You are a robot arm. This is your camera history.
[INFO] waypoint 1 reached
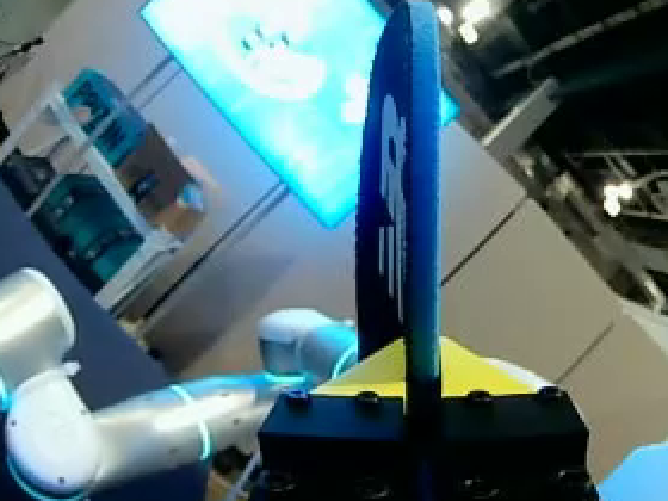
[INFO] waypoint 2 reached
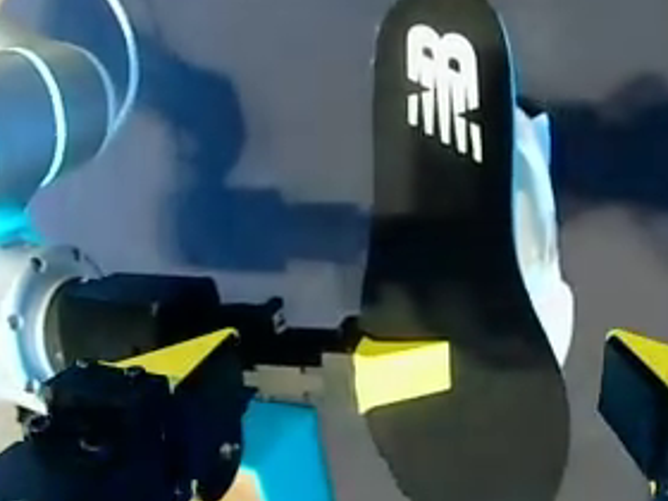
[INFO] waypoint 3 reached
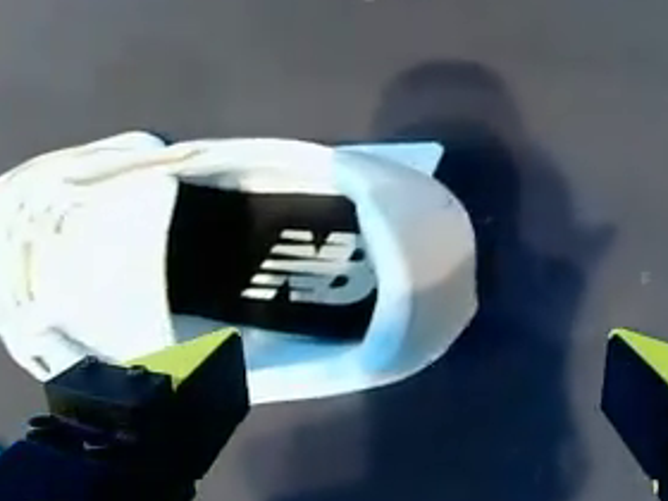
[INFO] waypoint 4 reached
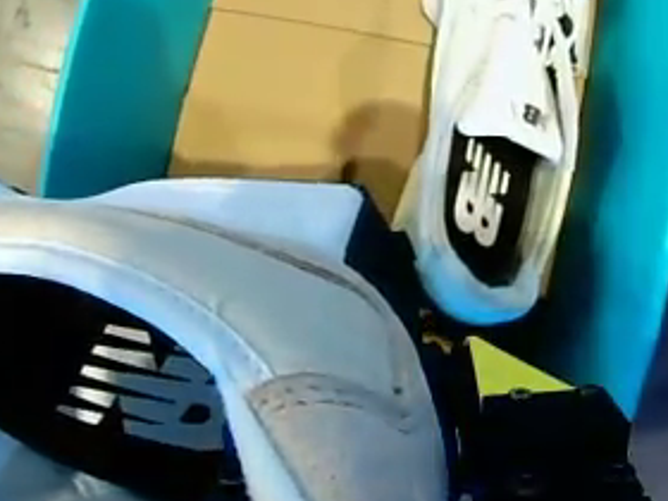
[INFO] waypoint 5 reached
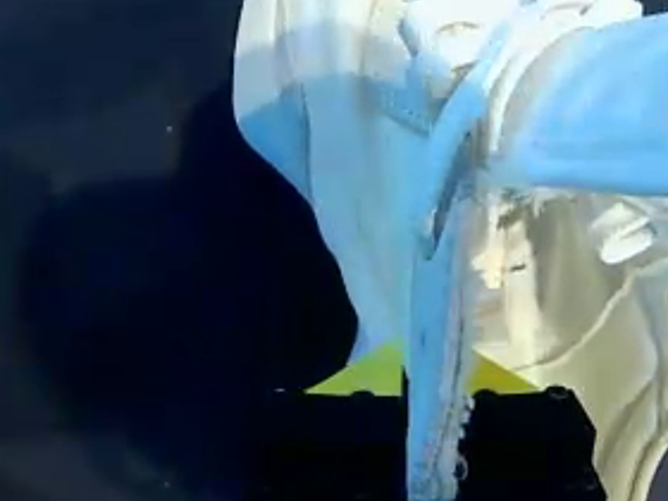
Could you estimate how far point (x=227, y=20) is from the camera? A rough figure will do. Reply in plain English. It's roughly 0.2m from the lens.
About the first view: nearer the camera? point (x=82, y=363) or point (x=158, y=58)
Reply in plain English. Should be point (x=82, y=363).
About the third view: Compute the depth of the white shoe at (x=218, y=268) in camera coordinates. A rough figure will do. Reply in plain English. The white shoe at (x=218, y=268) sits about 0.2m away.
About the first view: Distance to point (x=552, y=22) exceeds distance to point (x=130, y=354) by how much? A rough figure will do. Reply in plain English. Close to 5.6m.
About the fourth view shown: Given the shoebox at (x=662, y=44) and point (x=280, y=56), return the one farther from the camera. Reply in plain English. Point (x=280, y=56) is further.
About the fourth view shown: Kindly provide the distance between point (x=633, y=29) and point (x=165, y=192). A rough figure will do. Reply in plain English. Around 0.3m, point to point.
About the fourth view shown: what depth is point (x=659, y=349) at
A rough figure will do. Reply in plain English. Roughly 0.3m from the viewpoint.
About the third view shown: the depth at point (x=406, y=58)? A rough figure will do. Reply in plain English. Roughly 0.2m from the viewpoint.
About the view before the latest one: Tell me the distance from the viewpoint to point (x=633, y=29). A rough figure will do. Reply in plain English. Roughly 0.2m.
